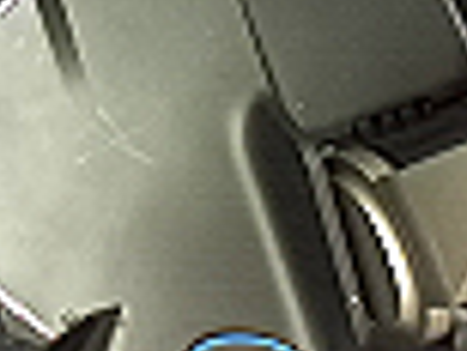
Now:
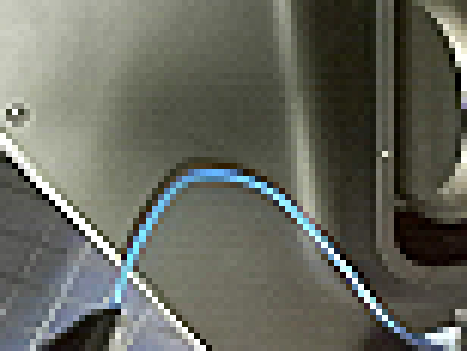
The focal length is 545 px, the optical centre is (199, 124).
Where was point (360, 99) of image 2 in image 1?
[326, 260]
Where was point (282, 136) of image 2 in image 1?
[274, 296]
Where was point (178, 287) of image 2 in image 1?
out of view
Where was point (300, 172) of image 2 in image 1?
[295, 323]
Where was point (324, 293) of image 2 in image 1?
out of view
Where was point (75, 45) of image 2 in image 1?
[104, 257]
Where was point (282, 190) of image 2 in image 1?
[282, 341]
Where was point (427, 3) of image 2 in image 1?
[351, 186]
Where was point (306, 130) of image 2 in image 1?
[292, 287]
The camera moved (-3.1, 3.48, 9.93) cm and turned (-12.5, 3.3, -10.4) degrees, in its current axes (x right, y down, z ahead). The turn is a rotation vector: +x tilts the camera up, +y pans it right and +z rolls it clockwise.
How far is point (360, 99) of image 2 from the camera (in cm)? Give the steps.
Same point in image 1: (326, 260)
Lens distortion: small
With the camera's turn undone = (326, 260) rotated by (12.5, -3.3, 10.4) degrees = (275, 155)
Disparity in x = 275 − 360 = -85 px
Pixels from centre = 275 − 199 = 76 px
Depth = (focal length × move right − pixels from centre × move ahead) ÷ disparity = (545 × (-3.1) − 76 × 9.93) ÷ (-85) = (-1689.5 − 754.68) ÷ (-85) = -2444.18 ÷ (-85) = 28.8 cm
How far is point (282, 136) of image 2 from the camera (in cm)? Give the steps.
Same point in image 1: (274, 296)
Lens distortion: small
With the camera's turn undone = (274, 296) rotated by (12.5, -3.3, 10.4) degrees = (219, 179)
Disparity in x = 219 − 282 = -63 px
Pixels from centre = 219 − 199 = 20 px
Depth = (focal length × move right − pixels from centre × move ahead) ÷ disparity = (545 × (-3.1) − 20 × 9.93) ÷ (-63) = (-1689.5 − 198.6) ÷ (-63) = -1888.1 ÷ (-63) = 30.0 cm
